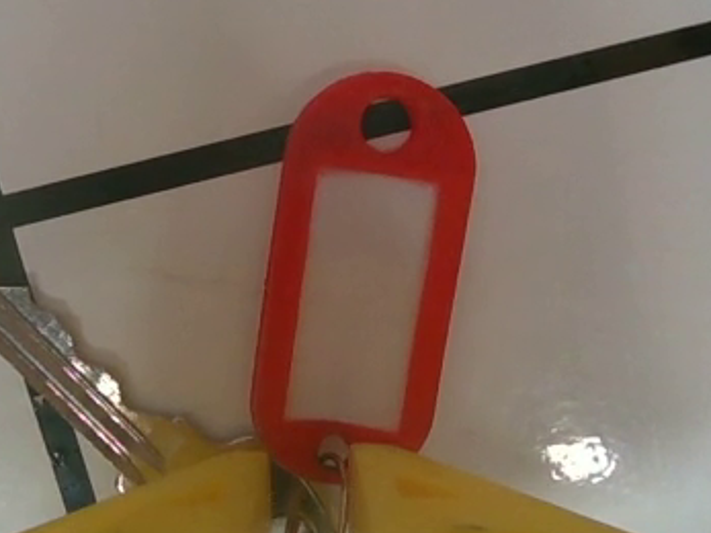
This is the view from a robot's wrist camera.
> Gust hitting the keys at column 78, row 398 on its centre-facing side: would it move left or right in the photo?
left
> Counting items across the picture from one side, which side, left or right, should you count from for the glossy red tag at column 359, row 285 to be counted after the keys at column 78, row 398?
left
